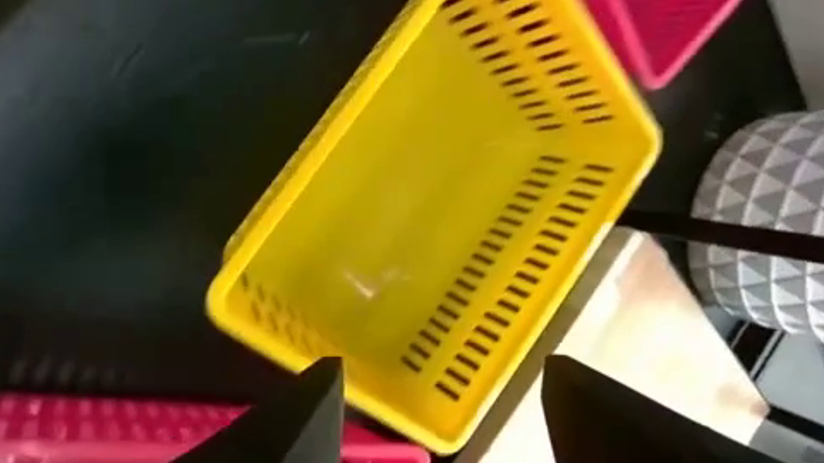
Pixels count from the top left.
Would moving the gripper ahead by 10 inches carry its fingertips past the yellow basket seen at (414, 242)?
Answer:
Yes.
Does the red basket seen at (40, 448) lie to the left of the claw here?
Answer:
Yes.
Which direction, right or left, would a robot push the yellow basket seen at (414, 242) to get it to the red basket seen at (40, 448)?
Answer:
left
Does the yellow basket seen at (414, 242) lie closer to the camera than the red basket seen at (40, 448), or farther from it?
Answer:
farther
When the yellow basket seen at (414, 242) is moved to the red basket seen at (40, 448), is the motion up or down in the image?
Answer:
down
